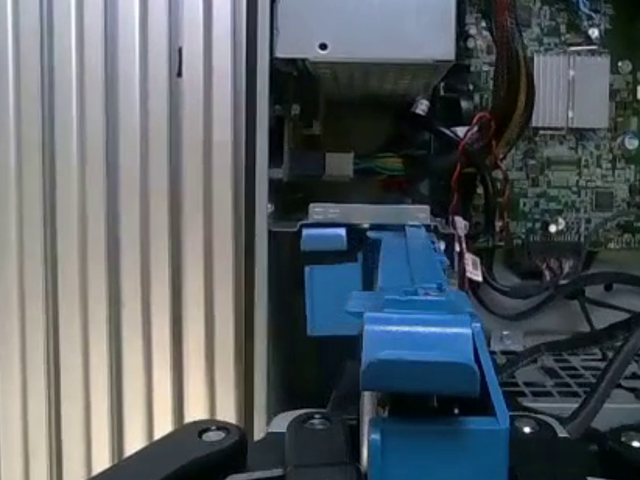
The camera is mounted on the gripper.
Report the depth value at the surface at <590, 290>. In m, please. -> It's about 0.369 m away.
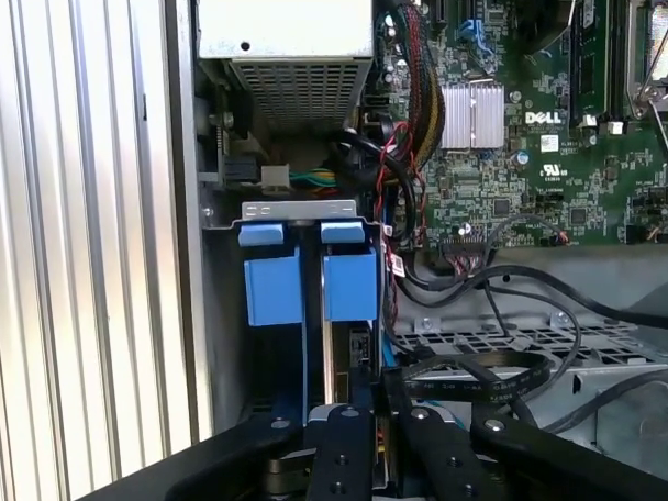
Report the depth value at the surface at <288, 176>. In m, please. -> It's about 0.221 m away.
